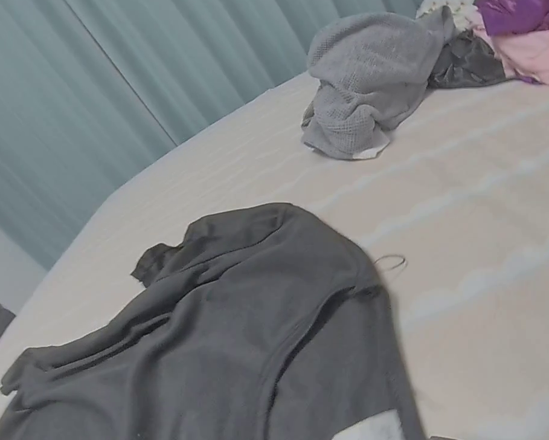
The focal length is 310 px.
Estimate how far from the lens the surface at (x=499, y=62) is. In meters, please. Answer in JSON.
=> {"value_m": 0.33}
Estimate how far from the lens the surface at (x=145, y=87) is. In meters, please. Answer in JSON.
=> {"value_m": 1.48}
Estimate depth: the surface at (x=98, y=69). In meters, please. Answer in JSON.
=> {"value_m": 1.42}
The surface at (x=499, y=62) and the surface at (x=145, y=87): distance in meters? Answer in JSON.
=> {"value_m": 1.54}
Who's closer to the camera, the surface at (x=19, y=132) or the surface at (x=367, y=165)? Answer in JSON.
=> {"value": "surface at (x=367, y=165)"}
